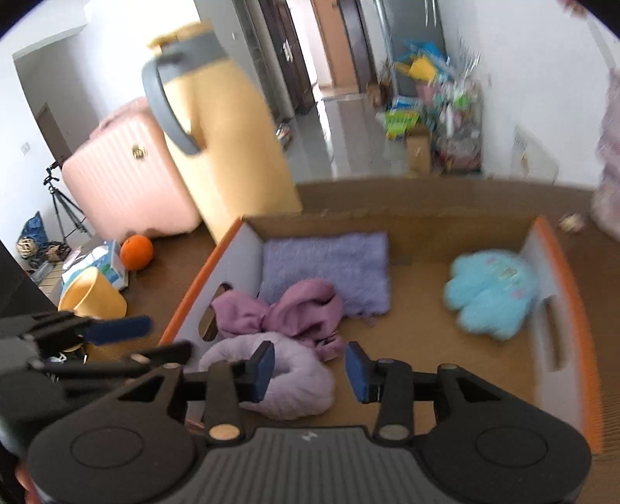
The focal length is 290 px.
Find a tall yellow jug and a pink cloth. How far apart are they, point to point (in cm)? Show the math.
Tall yellow jug: at (214, 118), depth ≈ 26.6 cm
Pink cloth: at (309, 312), depth ≈ 23.6 cm
Offset across the image ≈ 22.7 cm
Depth offset = 26.6 - 23.6 = 3.0 cm
Total distance = sqrt(offset across the image^2 + depth offset^2) = sqrt(22.7^2 + 3.0^2) = 22.9 cm
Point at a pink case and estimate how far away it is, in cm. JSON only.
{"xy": [123, 177], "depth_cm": 38.3}
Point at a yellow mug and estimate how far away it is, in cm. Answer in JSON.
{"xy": [91, 294], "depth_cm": 31.6}
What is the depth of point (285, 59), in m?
3.06
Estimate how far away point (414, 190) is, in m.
0.40
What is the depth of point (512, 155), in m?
1.04
